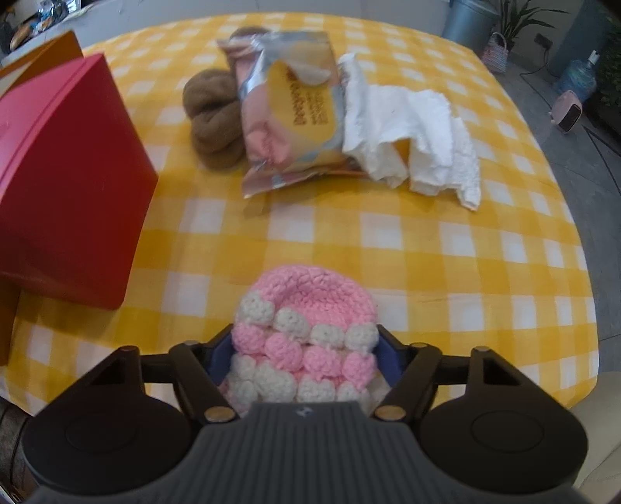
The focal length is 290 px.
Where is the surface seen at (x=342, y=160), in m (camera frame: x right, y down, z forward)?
(0.025, -0.073, 0.197)

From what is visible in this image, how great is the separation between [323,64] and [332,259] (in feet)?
0.476

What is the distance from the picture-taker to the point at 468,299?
0.192 meters

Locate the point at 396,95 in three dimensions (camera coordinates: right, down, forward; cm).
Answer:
(8.3, -15.6, 23.0)

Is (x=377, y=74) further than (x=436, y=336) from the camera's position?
Yes

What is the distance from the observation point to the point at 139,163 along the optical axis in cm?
17.6

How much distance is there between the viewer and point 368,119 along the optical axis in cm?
19.8

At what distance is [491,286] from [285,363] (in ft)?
0.585

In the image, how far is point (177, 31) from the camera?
32.4 cm

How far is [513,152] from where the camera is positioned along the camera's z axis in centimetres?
26.2

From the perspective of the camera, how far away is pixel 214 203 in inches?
8.09

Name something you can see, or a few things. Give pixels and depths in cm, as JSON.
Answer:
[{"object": "red box", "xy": [66, 163], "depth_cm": 10.0}, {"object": "yellow checked tablecloth", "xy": [387, 240], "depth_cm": 20.4}, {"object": "foil snack packet", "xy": [290, 109], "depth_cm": 17.3}, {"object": "crumpled white cloth", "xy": [412, 132], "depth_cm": 18.2}]

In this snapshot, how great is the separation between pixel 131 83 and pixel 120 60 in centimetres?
11.0

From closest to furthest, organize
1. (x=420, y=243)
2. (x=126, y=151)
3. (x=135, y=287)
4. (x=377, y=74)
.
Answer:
(x=126, y=151) < (x=135, y=287) < (x=420, y=243) < (x=377, y=74)

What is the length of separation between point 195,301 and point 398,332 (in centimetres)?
13.3

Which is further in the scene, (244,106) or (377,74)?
(377,74)

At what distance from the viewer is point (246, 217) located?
0.203 meters

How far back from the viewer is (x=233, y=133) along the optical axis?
0.186m
